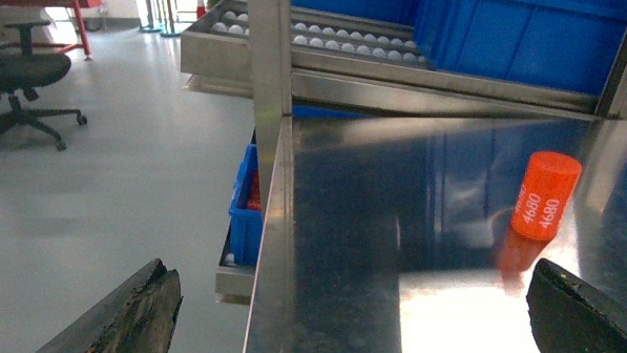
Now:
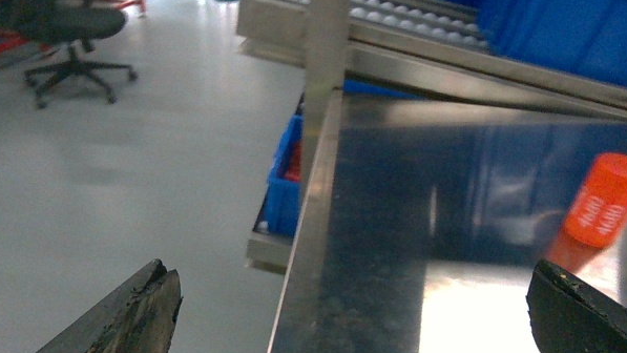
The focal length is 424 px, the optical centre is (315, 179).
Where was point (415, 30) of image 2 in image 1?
[356, 52]
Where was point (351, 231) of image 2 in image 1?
[311, 254]
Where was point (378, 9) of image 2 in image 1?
[319, 35]
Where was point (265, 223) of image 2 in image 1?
[231, 255]
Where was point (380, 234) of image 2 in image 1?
[340, 254]
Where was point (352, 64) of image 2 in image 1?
[299, 90]
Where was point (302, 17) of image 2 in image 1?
[245, 49]
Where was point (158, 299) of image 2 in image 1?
on the gripper
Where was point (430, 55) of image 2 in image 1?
[372, 74]
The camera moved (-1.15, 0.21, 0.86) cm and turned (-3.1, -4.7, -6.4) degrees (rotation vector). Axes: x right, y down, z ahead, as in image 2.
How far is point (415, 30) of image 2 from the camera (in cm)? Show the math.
Match in image 1: (356, 52)
Lens distortion: small
Without the rotation = (356, 52) rotated by (3.1, 4.7, 6.4) degrees = (408, 32)
Disparity in x = 408 − 415 = -7 px, too small to triangulate
Depth by eye ≈ 92.5 cm
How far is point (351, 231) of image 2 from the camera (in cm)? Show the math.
Match in image 1: (311, 254)
Lens distortion: small
Without the rotation = (311, 254) rotated by (3.1, 4.7, 6.4) degrees = (339, 232)
Disparity in x = 339 − 351 = -12 px
Pixels from centre = 339 − 315 = 24 px
Depth = (focal length × move right − pixels from centre × move ahead) / disparity = (424 × (-1.15) − 24 × 0.86) / (-12) = (-487.6 − 20.64) / (-12) = -508.24 / (-12) = 42.4 cm
